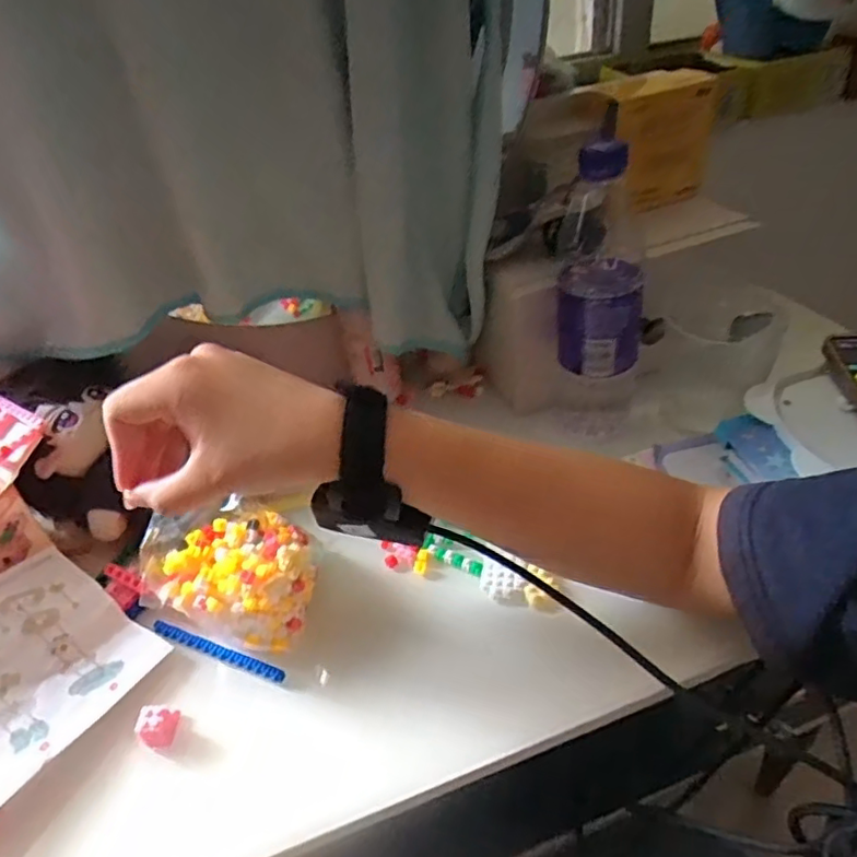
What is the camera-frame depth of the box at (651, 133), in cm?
59.0
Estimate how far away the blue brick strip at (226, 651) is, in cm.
41.2
